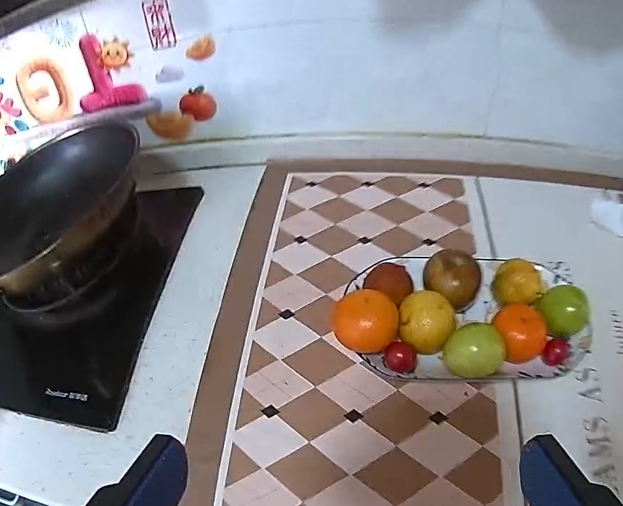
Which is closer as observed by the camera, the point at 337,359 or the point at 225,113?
the point at 337,359

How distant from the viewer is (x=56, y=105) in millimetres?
665

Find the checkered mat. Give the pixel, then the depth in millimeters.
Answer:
(363, 458), 377 millimeters

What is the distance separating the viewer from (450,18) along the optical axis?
1.693 ft

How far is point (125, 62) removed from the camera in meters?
0.610

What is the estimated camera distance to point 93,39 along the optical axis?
0.575 m

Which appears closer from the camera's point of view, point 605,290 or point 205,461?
point 205,461

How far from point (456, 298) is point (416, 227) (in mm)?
166

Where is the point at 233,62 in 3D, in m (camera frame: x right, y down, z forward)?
(-0.119, -0.284, 0.606)

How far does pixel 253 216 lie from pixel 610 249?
51.8 centimetres

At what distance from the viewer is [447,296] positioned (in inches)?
17.19

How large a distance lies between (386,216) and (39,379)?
0.516 m

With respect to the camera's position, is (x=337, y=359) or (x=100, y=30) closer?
(x=337, y=359)

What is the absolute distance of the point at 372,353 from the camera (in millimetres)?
411

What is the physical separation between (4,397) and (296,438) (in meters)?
0.405

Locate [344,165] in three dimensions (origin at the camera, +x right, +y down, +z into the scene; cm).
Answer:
(5.0, -14.0, 69.3)

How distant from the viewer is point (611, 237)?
1.758 feet

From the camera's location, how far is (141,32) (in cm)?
57.0
